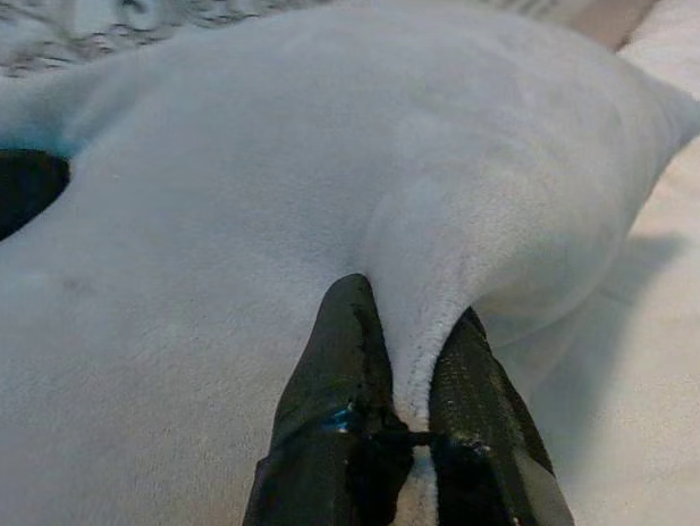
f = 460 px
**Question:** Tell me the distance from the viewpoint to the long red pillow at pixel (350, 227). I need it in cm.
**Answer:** can't see any long red pillow

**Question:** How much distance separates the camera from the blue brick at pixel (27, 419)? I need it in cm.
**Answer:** no blue brick visible

**Question:** Next, the distance between the point at (27, 130) and the point at (386, 108). I need it in cm.
**Answer:** 12 cm

**Question:** Need depth of the point at (391, 501) from the camera. I need it in cm.
**Answer:** 6 cm

**Question:** What's the distance to the pillow at pixel (272, 163) from the camera position? I need it in cm.
**Answer:** 12 cm

